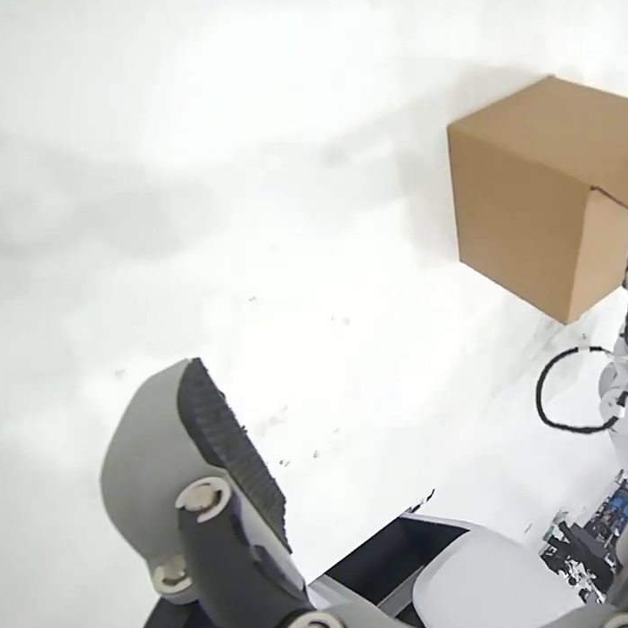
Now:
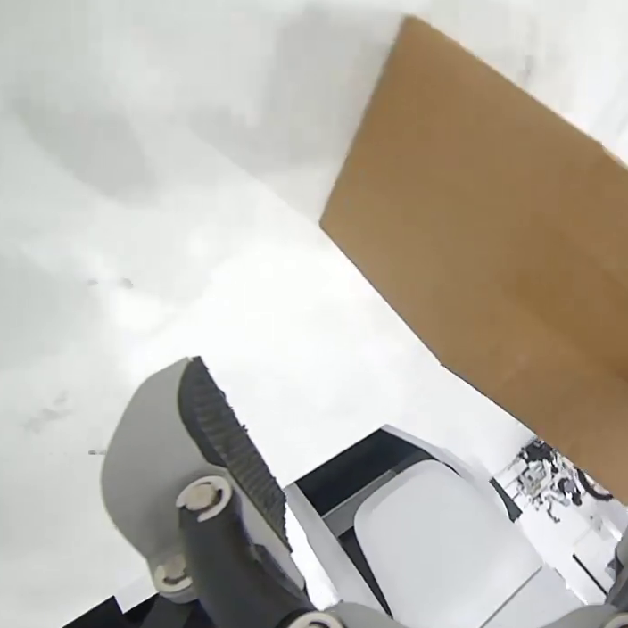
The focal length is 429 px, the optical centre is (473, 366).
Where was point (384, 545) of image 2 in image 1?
[445, 612]
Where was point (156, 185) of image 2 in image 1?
[374, 251]
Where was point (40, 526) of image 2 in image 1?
hidden
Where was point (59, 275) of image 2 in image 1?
[314, 304]
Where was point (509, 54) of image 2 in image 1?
hidden
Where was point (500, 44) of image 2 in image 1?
hidden
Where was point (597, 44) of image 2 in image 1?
hidden
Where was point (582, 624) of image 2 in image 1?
on the gripper
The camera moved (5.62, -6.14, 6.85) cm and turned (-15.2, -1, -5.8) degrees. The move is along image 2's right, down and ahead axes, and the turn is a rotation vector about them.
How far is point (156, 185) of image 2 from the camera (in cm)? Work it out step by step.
Match in image 1: (374, 251)
Lens distortion: too large to triangulate
Depth ≈ 12.0 cm
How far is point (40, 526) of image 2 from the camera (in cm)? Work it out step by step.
Match in image 1: hidden, so can't triangulate
Depth ≈ 18.3 cm
